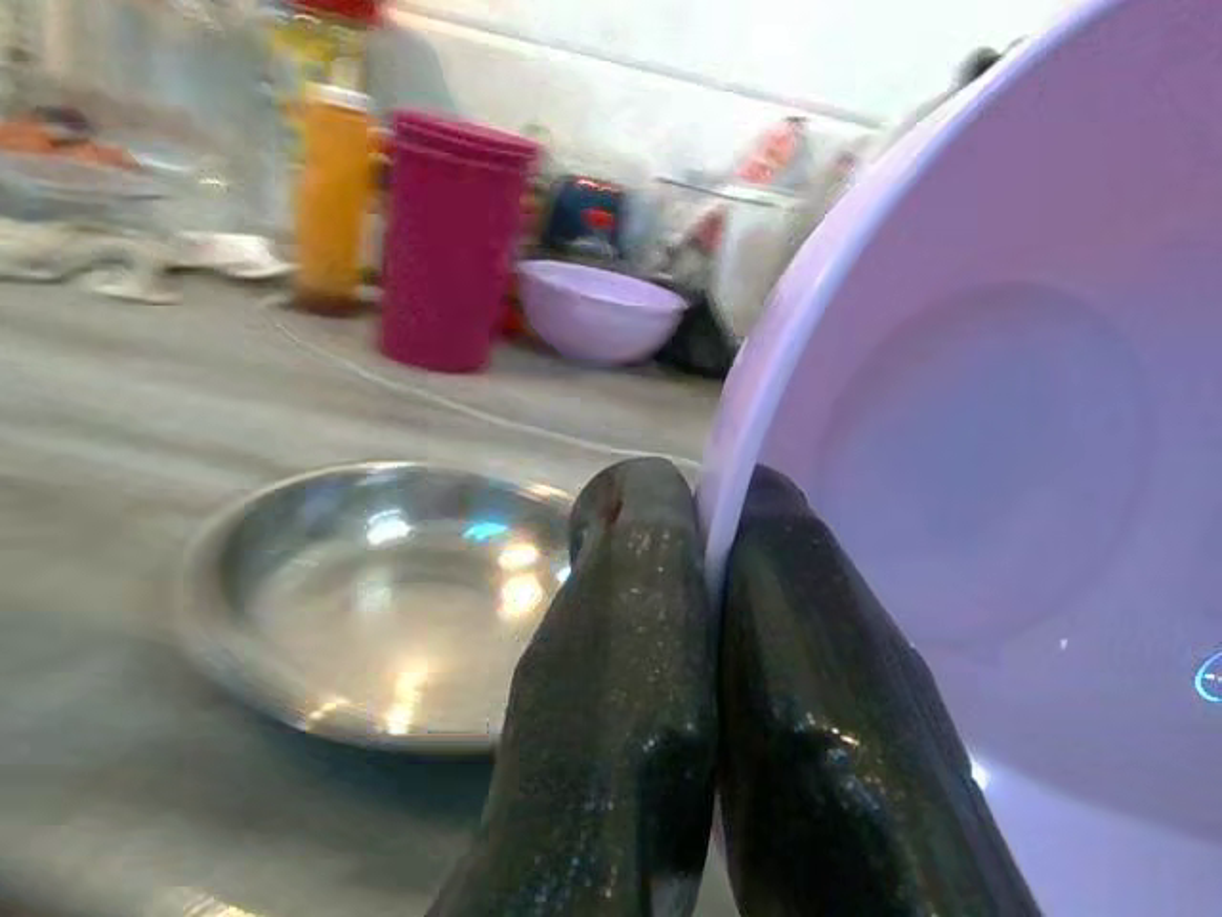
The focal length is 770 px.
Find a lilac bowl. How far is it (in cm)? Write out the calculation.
Position in the image: (625, 314)
Edges: (522, 301), (672, 331)
Span in pixels = √((672 − 522)² + (331 − 301)²) = 153 px
True span ≈ 13.0 cm
Depth = focal length × true span / span in pixels = 770 × 13.0 / 153 = 65.4 cm
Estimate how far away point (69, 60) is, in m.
0.818
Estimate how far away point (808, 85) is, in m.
0.725
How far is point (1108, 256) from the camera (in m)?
0.121
